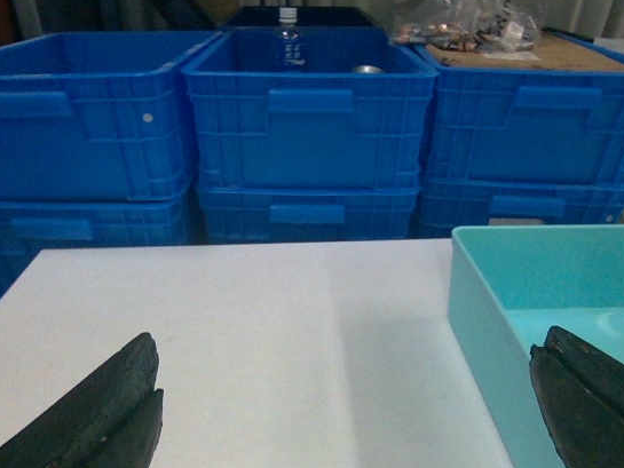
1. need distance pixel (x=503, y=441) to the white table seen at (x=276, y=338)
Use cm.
21.6 cm
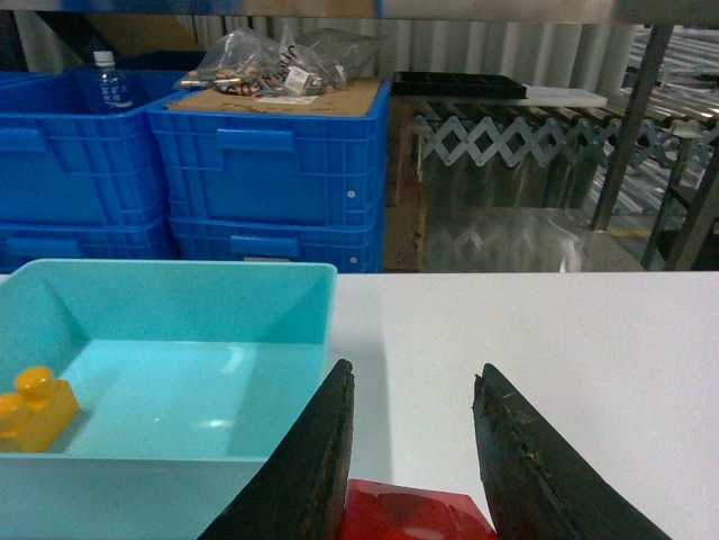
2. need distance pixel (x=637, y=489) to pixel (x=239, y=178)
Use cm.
58.4 cm
